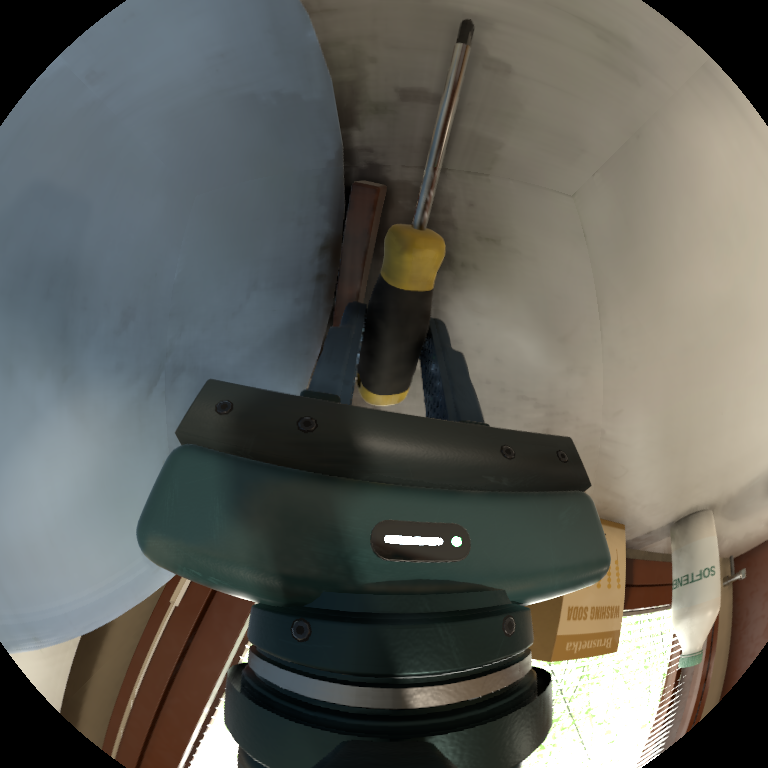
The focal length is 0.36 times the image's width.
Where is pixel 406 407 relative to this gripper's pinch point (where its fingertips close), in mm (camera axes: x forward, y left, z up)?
(84, -14, -52)

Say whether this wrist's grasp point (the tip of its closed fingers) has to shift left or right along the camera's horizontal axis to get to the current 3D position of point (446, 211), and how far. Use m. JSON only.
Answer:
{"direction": "right", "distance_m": 0.026}

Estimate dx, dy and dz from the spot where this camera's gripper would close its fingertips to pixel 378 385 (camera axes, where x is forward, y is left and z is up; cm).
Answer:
(-0.2, 0.8, -3.3)

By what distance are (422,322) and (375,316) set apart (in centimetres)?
2.2

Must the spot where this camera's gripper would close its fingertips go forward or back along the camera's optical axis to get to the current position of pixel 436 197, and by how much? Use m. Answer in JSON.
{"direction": "back", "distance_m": 0.034}

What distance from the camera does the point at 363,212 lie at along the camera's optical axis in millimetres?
120

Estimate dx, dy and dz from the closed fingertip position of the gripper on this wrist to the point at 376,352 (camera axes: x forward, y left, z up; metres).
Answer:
(-0.015, 0.009, -0.017)

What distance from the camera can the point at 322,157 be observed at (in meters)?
0.09

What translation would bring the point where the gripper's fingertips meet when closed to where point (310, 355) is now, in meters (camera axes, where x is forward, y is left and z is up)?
(0.027, 0.053, -0.013)

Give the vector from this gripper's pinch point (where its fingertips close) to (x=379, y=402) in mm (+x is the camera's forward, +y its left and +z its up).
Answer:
(7, 8, -42)

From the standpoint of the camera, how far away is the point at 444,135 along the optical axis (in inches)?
2.87

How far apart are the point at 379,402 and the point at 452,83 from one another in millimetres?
158

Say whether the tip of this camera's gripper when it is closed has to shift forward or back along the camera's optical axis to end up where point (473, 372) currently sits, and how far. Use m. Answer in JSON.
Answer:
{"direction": "forward", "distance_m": 0.035}

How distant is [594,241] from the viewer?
0.324 ft

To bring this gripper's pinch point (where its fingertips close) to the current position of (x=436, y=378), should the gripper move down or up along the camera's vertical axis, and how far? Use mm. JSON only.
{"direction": "down", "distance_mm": 30}

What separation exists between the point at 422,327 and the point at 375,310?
23 mm

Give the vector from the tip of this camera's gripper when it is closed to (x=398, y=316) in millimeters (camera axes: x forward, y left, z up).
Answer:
(-31, -1, -2)

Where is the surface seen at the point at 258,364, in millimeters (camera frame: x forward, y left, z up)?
(129, 62, 10)

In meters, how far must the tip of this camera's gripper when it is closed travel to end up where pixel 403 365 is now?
0.03

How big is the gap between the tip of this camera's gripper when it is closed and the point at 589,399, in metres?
0.15
